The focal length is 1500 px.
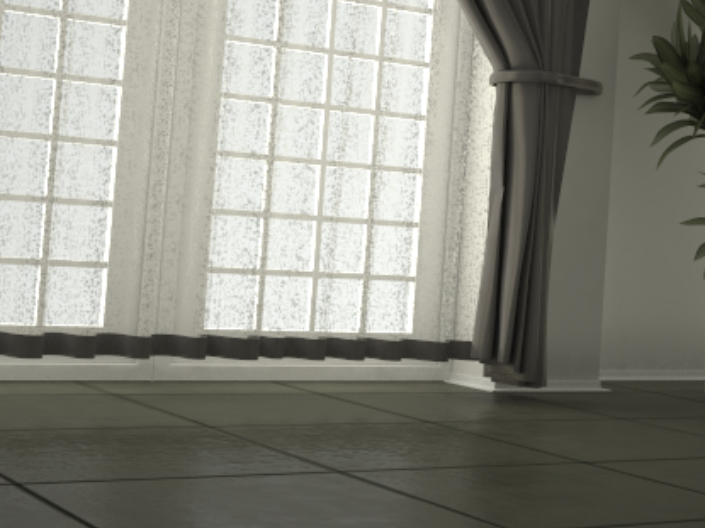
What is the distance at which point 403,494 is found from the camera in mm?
2675

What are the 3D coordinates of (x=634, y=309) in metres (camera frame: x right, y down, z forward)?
(0.99, 0.16, 5.22)

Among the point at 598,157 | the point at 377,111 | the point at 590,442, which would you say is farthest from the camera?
the point at 598,157

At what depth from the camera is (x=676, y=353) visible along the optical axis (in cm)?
532

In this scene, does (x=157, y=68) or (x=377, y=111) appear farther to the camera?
(x=377, y=111)

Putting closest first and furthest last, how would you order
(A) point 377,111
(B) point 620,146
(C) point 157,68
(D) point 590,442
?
(D) point 590,442 < (C) point 157,68 < (A) point 377,111 < (B) point 620,146

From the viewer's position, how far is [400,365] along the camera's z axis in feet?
15.4

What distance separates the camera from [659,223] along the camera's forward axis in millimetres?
5257

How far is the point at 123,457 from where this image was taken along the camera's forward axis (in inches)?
115

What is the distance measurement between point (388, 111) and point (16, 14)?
1058 millimetres

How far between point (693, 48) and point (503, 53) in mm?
920

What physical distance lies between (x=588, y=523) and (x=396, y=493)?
0.37m

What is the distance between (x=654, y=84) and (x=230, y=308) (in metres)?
1.63

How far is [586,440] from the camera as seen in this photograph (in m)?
3.54

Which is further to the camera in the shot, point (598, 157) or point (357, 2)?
point (598, 157)

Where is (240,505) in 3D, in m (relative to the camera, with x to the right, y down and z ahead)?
(-0.18, 0.39, 2.50)

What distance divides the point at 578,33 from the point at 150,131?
53.3 inches

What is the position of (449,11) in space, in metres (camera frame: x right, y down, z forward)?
(0.28, -0.75, 4.39)

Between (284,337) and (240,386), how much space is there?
25 centimetres

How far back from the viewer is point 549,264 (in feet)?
14.7

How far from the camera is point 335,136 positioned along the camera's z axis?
163 inches

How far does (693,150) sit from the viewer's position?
5318mm

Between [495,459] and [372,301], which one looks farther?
[372,301]
